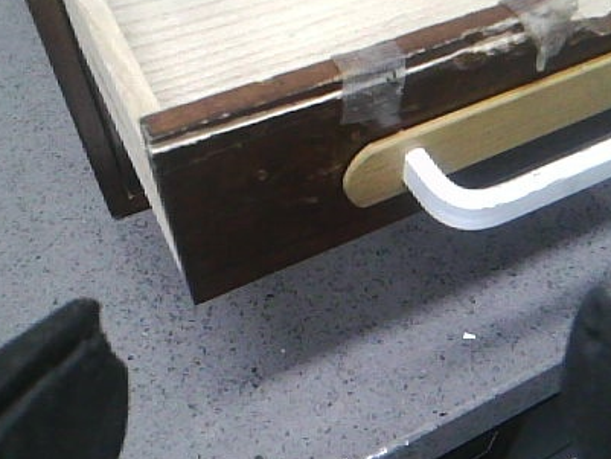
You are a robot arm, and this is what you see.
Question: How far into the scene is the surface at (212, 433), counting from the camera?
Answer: Depth: 340 millimeters.

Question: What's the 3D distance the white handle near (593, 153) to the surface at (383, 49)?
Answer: ~76 millimeters

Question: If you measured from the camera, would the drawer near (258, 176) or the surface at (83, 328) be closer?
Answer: The nearer one is the surface at (83, 328).

